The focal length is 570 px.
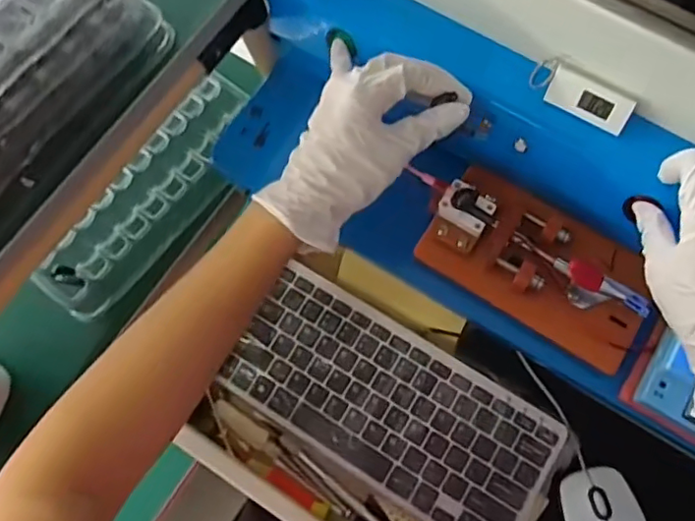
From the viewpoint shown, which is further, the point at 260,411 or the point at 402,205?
the point at 260,411

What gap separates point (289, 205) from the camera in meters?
0.362

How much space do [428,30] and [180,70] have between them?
18.0cm

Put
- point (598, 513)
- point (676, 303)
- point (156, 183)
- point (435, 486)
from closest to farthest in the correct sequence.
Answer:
point (676, 303)
point (598, 513)
point (435, 486)
point (156, 183)

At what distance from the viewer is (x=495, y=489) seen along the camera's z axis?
0.443 m

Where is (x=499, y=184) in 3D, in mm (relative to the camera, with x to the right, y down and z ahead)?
(118, -58, 423)

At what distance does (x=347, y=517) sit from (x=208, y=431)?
132 millimetres

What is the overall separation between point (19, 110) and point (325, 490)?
13.30 inches

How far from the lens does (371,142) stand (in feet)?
1.167

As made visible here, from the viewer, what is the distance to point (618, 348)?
38.4cm

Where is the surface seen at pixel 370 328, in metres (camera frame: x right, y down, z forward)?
(0.022, 0.057, 0.487)

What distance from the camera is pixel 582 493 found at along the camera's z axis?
16.56 inches

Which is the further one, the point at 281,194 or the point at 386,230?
the point at 386,230

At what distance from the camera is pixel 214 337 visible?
1.201ft

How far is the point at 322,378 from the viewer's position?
19.16 inches

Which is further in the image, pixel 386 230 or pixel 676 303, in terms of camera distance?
pixel 386 230

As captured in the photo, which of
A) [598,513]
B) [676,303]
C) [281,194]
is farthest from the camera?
[598,513]

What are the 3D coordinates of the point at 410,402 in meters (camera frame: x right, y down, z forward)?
(0.054, 0.115, 0.467)

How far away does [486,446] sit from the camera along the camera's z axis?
451 mm

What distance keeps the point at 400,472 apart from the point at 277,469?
9.9 cm

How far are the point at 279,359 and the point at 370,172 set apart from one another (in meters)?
0.204

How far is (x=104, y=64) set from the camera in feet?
1.282

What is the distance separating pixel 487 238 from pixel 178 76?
247 mm
